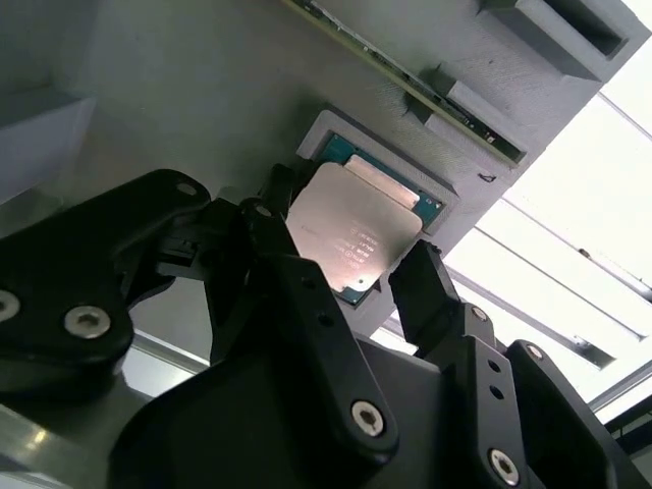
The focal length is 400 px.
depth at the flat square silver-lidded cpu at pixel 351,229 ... 5.5 in
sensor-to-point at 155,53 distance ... 5.1 in
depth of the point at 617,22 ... 4.0 in
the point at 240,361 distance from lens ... 2.9 in
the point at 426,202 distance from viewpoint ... 5.5 in
